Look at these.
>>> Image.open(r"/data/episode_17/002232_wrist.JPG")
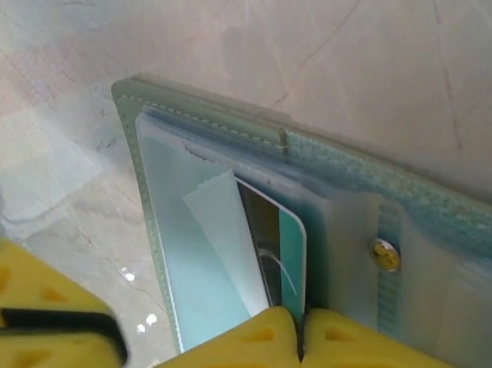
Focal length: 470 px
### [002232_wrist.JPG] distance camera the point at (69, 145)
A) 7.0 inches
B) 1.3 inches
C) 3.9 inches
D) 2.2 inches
A) 7.0 inches

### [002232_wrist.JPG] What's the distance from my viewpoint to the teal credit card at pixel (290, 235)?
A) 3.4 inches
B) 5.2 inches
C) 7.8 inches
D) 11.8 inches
A) 3.4 inches

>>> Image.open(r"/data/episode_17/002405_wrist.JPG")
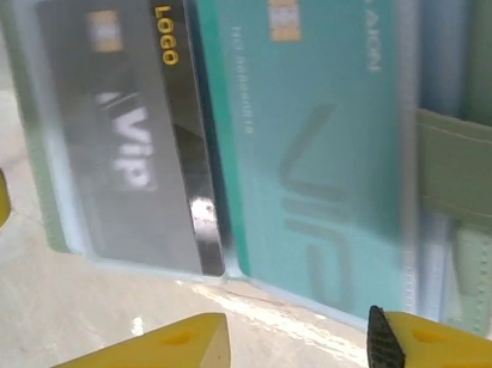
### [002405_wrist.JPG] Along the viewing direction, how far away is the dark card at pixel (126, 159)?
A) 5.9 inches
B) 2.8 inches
A) 5.9 inches

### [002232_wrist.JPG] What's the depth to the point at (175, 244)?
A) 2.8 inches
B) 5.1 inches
B) 5.1 inches

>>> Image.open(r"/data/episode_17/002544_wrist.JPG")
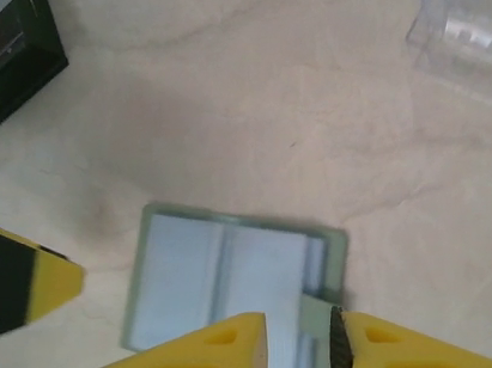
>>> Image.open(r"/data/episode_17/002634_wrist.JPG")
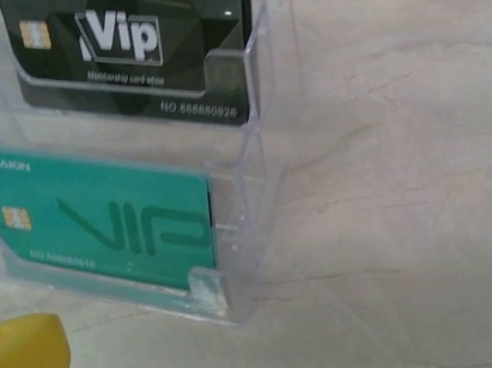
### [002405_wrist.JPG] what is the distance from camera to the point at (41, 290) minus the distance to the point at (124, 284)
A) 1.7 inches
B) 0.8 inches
A) 1.7 inches

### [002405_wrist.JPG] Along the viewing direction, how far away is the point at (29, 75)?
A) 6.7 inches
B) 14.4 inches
A) 6.7 inches

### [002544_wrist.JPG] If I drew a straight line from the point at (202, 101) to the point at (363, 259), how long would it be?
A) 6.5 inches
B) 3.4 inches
A) 6.5 inches

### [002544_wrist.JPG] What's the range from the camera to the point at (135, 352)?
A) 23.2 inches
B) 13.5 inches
B) 13.5 inches

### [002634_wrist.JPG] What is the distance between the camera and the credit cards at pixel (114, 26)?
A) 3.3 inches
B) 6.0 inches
B) 6.0 inches

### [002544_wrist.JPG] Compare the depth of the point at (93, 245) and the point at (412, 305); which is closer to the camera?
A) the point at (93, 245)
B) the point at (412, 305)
B) the point at (412, 305)

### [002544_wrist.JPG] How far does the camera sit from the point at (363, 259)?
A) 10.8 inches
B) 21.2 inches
A) 10.8 inches

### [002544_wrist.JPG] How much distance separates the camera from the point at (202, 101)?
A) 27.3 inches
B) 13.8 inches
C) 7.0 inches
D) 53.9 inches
B) 13.8 inches

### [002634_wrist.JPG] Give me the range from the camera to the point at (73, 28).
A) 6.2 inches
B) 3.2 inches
A) 6.2 inches

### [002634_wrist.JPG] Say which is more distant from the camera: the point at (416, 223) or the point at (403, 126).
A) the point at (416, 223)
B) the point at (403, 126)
B) the point at (403, 126)

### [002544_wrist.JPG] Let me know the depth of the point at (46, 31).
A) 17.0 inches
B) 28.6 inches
A) 17.0 inches

